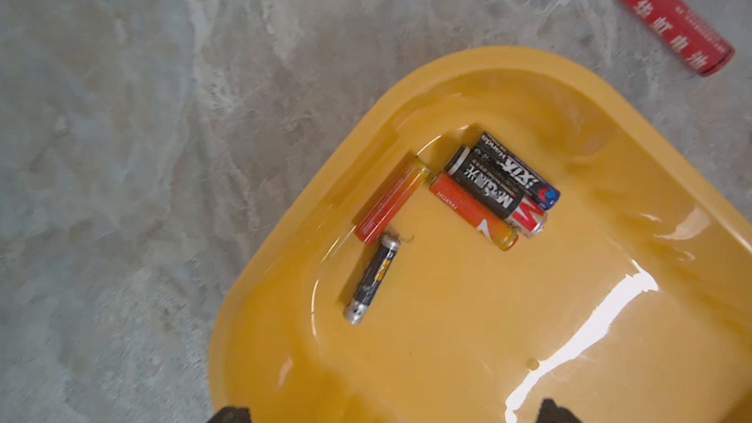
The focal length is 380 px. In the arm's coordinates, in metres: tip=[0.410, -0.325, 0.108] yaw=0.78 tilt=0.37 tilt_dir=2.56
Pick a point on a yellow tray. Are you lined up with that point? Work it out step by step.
Yellow tray: at (646, 316)
Where the gripper would land: (412, 293)
Offset right in the image ≈ 0.105 m
Offset up in the image ≈ -0.008 m
Image right, in the arm's axes = (cos(yaw), sin(yaw)) = (cos(0.78), sin(0.78)) = (0.711, 0.703)
Image up, in the arm's axes = (-sin(yaw), cos(yaw)) = (-0.703, 0.711)
Move = offset right × image right + offset up × image up = 0.105 × (0.711, 0.703) + (-0.008) × (-0.703, 0.711) = (0.080, 0.068) m
Target = tip + move = (0.410, -0.325) + (0.080, 0.068) = (0.490, -0.257) m
Length of the move = √(0.080² + 0.068²) = 0.105 m
Lined up (within 0.02 m)? 0.105 ≥ 0.02, so no
